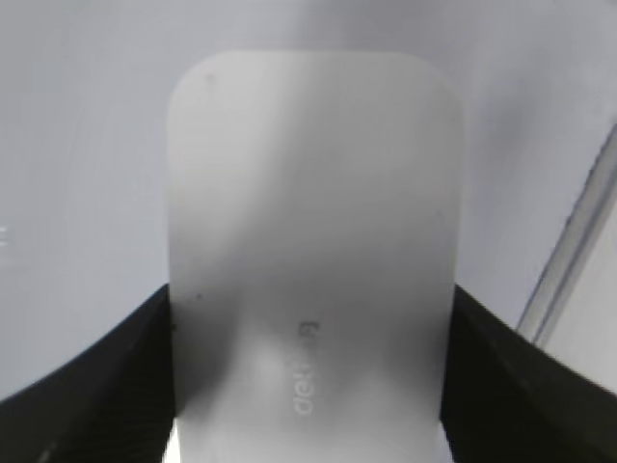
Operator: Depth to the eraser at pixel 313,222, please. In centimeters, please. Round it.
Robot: I'd say 10 cm.
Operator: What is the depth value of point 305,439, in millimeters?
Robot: 106 mm or so.
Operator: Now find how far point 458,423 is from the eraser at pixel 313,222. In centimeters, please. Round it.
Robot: That's roughly 5 cm.
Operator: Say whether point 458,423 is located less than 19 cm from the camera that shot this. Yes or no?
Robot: yes
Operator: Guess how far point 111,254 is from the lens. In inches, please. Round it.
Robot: Point 111,254 sits about 10 in away.
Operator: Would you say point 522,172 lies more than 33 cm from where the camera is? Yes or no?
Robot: no
